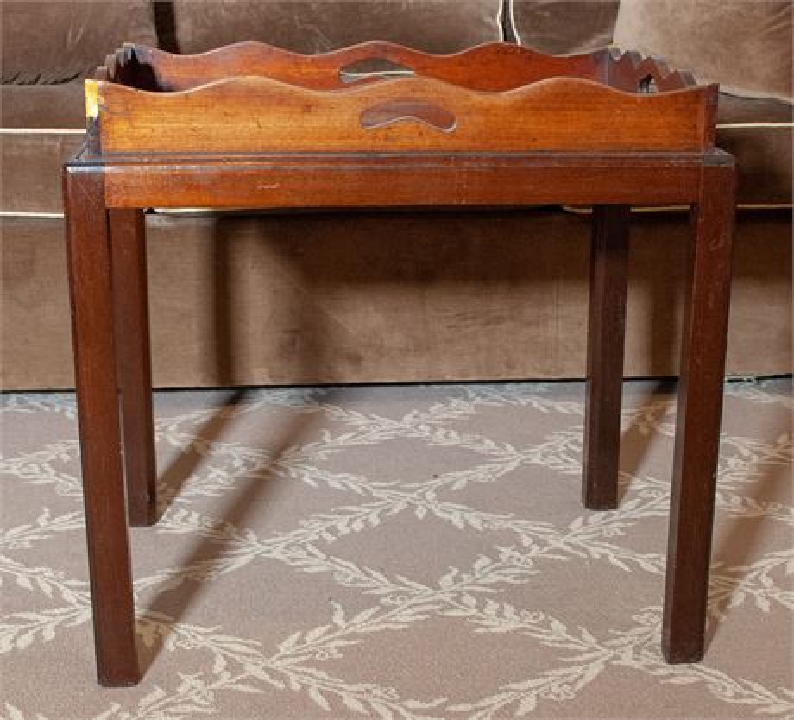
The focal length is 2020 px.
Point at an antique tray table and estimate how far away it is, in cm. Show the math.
Pixel: (416, 166)
Opposite edges: (69, 249), (727, 228)
Size in the image = sqrt((727 - 69)**2 + (249 - 228)**2) = 658 px
Real size ~ 61.1 cm
Depth = focal length * real size / size in the image = 2020 * 61.1 / 658 = 187.6 cm
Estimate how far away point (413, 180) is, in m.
1.86
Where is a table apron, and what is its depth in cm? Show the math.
Pixel: (397, 183)
Opposite edges: (107, 189), (698, 183)
Size in the image = sqrt((698 - 107)**2 + (189 - 183)**2) = 591 px
Real size ~ 54.4 cm
Depth = focal length * real size / size in the image = 2020 * 54.4 / 591 = 185.9 cm
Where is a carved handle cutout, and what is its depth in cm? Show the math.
Pixel: (408, 114)
Opposite edges: (361, 113), (454, 116)
Size in the image = sqrt((454 - 361)**2 + (116 - 113)**2) = 93 px
Real size ~ 10.2 cm
Depth = focal length * real size / size in the image = 2020 * 10.2 / 93 = 221.5 cm
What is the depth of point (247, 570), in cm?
221.7
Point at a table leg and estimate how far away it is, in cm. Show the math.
Pixel: (100, 427)
Opposite edges: (75, 168), (116, 681)
Size in the image = sqrt((116 - 75)**2 + (681 - 168)**2) = 515 px
Real size ~ 48.3 cm
Depth = focal length * real size / size in the image = 2020 * 48.3 / 515 = 189.4 cm
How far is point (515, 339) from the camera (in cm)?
279.8
